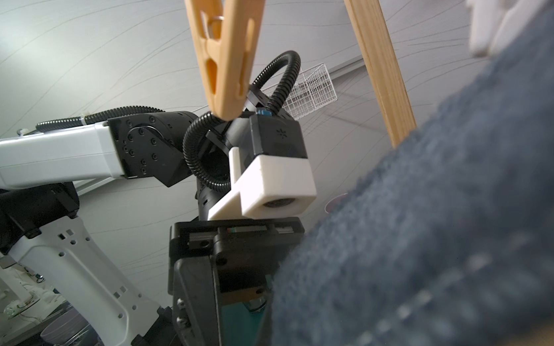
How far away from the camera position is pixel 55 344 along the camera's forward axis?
642mm

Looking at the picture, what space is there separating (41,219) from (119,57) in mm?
424

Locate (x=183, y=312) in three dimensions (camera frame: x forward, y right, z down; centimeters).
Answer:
(13.3, -5.6, 7.8)

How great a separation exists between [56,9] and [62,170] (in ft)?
1.620

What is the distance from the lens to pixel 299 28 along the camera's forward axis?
2.076 ft

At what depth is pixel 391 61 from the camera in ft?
1.223

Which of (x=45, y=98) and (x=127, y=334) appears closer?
(x=127, y=334)

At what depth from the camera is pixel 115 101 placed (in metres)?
0.559

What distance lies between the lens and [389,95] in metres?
0.384

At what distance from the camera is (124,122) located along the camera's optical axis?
0.230 metres

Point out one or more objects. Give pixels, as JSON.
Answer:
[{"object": "yellow clothespin", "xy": [225, 52]}]

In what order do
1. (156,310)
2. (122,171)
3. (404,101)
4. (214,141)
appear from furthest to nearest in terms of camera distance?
(404,101) > (156,310) > (122,171) > (214,141)

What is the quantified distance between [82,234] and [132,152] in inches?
6.50

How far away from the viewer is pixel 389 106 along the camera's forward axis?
38.8cm

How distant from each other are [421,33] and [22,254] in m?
0.845

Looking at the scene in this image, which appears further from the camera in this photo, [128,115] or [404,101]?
[404,101]

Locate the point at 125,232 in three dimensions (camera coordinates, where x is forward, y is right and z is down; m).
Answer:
(0.605, -0.406, 0.150)

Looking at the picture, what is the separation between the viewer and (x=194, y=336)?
0.123 metres
